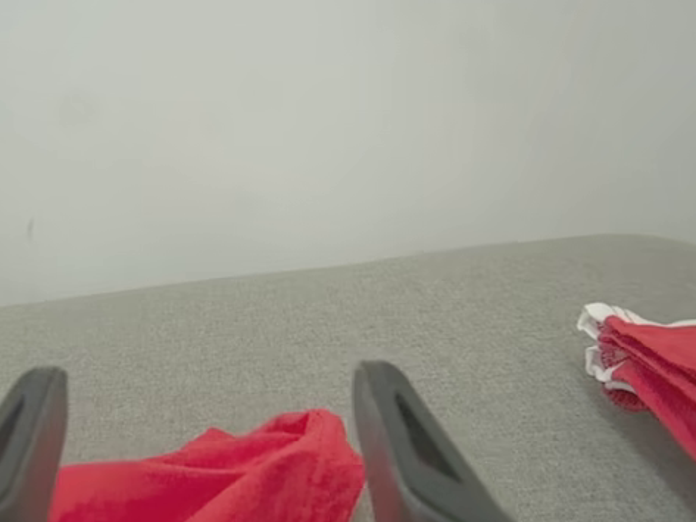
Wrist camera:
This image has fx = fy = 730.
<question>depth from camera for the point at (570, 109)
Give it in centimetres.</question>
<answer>64.7 cm</answer>
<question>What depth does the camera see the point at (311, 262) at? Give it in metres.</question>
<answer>0.653 m</answer>
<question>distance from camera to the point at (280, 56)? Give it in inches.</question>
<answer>23.2 in</answer>
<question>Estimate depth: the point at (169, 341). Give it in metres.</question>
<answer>0.385 m</answer>
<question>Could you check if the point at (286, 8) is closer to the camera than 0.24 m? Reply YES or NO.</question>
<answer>NO</answer>
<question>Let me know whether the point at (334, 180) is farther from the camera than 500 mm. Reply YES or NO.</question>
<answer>YES</answer>
